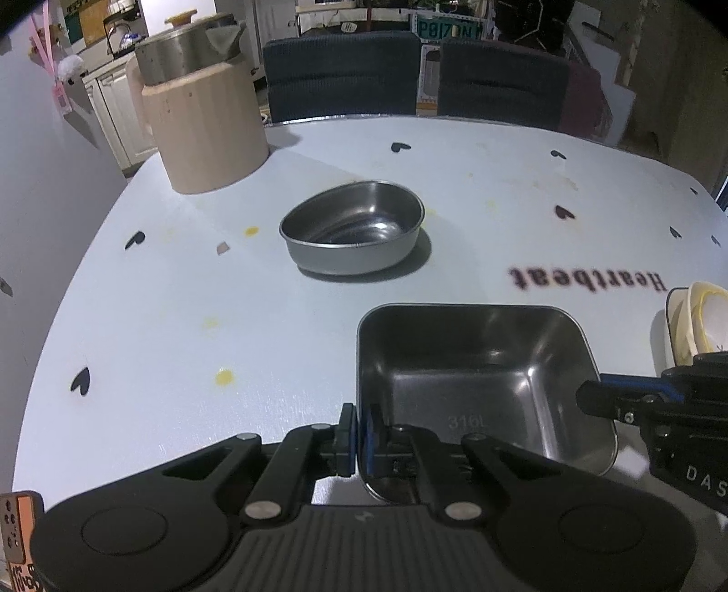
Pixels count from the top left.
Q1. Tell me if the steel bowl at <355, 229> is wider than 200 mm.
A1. no

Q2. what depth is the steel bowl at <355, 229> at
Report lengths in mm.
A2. 295

